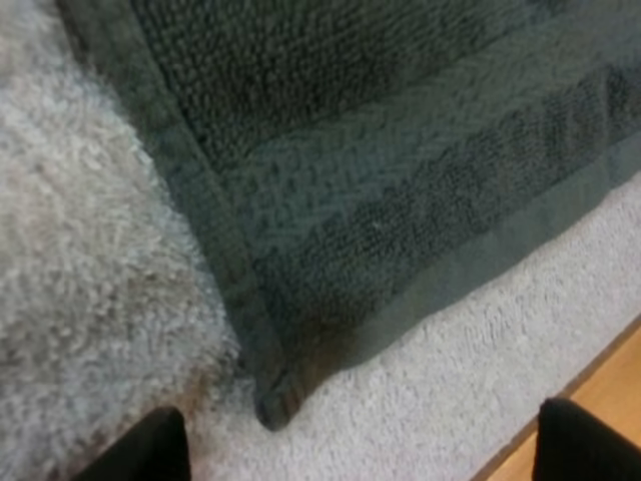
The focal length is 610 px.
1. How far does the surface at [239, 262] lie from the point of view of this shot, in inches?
4.9 inches from the camera.
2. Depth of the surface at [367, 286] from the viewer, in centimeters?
Approximately 15.3 centimeters.
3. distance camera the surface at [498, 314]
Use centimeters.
The camera is 20.0 centimeters from the surface at [498, 314].
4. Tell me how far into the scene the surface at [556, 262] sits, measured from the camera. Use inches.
8.5 inches or so.
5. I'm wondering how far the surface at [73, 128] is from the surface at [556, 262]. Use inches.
About 6.7 inches, straight-line.
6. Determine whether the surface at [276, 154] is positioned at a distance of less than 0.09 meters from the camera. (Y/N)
N
